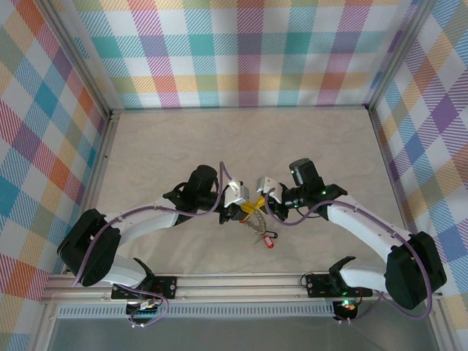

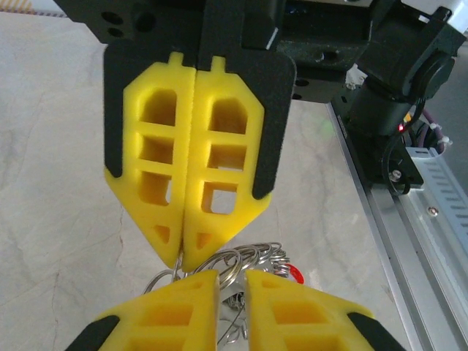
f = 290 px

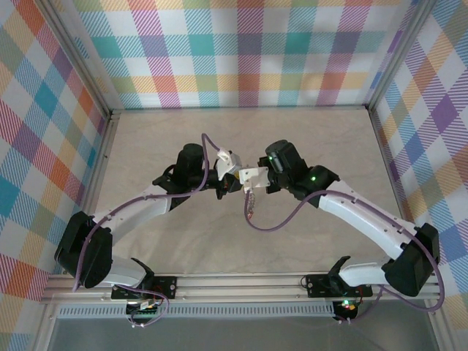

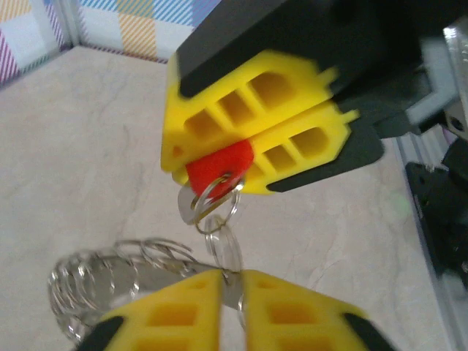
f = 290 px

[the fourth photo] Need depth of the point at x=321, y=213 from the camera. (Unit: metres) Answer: About 0.387 metres.
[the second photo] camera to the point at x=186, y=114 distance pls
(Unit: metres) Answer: About 0.078 metres.
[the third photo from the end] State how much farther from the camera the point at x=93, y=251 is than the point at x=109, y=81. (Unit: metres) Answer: About 0.168 metres.
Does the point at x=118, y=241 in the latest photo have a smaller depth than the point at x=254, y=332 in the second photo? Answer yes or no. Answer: No.
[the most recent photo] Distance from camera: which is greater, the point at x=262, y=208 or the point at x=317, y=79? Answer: The point at x=262, y=208.
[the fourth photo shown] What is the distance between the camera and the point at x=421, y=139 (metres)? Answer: About 0.538 metres.
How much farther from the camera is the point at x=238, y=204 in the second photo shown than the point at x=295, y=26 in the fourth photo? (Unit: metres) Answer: 0.022 metres.
